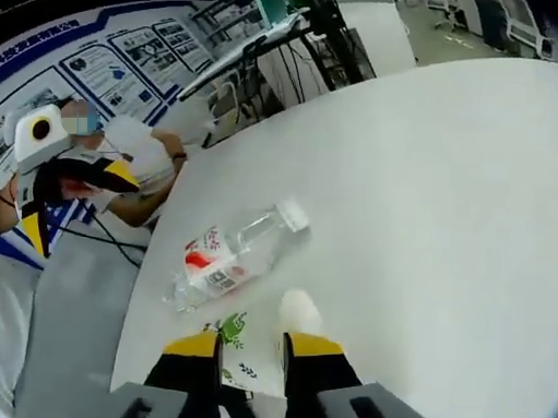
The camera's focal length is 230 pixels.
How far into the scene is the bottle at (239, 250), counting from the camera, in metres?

0.188 metres

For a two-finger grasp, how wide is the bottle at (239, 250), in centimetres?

5.3 centimetres

